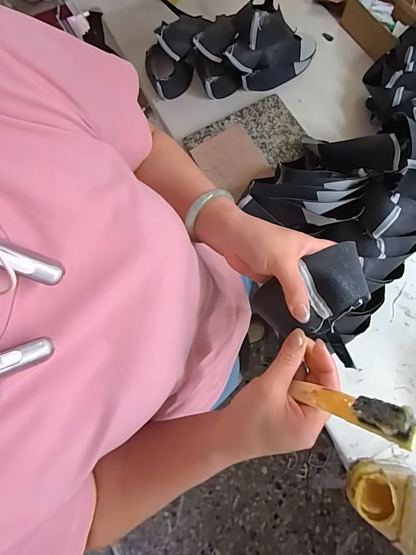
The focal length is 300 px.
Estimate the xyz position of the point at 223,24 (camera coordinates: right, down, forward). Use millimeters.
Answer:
(38, -642, 673)

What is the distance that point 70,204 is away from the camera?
0.21 meters

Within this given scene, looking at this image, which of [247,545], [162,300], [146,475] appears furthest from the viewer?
[247,545]

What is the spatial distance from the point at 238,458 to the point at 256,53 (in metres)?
0.77

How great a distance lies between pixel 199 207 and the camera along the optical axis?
12.82 inches

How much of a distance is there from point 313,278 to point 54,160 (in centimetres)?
23.3

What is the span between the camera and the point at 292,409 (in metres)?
0.27

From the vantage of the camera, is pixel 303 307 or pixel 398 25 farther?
pixel 398 25

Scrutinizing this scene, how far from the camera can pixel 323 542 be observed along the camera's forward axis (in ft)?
3.93

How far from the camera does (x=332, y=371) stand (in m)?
0.27

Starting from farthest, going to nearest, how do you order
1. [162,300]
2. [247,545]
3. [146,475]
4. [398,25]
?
1. [247,545]
2. [398,25]
3. [146,475]
4. [162,300]

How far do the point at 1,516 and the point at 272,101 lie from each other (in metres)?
0.82

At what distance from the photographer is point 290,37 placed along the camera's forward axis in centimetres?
63.8

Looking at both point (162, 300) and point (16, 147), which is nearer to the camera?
point (16, 147)

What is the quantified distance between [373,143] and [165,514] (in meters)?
1.47

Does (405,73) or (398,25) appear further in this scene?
(398,25)

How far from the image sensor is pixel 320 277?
0.29 m

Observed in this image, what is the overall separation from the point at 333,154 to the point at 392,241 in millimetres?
213

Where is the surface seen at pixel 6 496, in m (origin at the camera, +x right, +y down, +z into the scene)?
(-0.106, 0.115, 0.216)

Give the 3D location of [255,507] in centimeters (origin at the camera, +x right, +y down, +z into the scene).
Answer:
(20.2, 82.3, 127.5)

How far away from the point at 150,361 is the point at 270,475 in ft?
4.09

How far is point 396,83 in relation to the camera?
56.2 cm

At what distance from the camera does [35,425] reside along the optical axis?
220 mm
